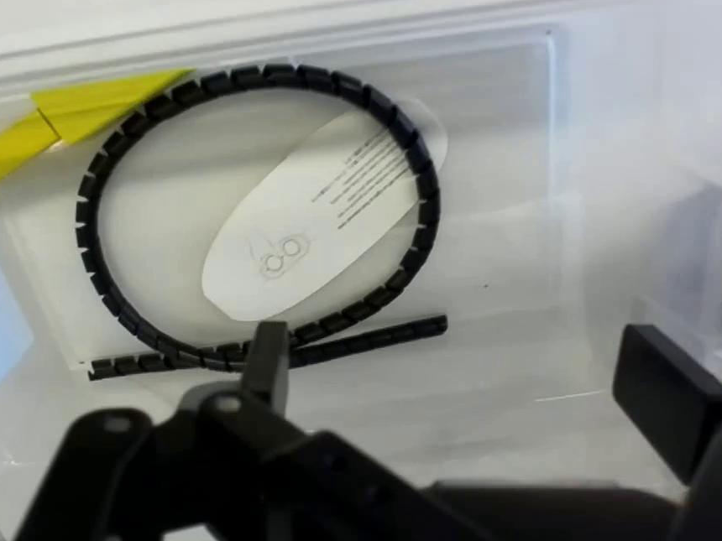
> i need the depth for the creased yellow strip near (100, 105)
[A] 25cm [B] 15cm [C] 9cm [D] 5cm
[A]
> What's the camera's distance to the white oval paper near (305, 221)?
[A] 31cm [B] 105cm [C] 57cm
[A]
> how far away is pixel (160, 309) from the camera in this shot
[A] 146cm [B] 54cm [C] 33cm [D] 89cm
[C]
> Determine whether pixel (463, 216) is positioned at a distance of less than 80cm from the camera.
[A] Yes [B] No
[A]
